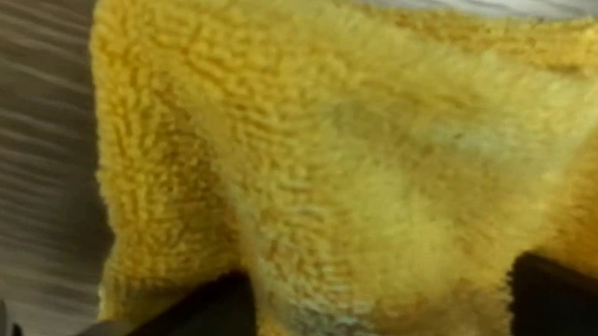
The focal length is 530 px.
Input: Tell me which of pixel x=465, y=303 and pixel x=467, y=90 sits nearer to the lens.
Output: pixel x=467, y=90
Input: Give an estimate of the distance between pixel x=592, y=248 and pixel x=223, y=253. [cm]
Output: around 9.2cm
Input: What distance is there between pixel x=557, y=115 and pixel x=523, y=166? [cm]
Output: around 1.4cm
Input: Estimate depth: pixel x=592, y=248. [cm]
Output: around 13.6cm
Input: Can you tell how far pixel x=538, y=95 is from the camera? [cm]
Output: around 12.3cm
